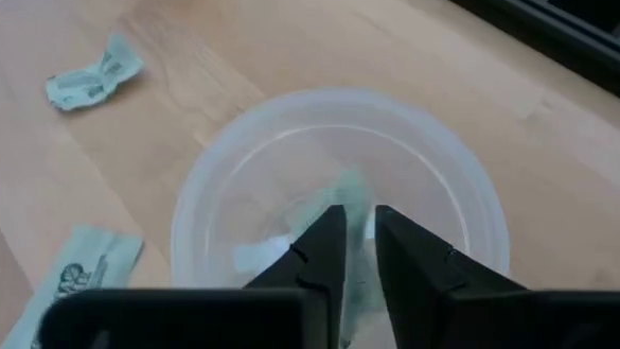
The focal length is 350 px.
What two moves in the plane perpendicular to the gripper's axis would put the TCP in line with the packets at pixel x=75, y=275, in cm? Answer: 12.0 centimeters left / 4.4 centimeters down.
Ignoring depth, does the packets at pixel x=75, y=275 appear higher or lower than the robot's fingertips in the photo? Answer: Lower.
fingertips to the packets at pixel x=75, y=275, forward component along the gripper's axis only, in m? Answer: 0.026 meters.
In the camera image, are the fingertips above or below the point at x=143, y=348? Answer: Above.
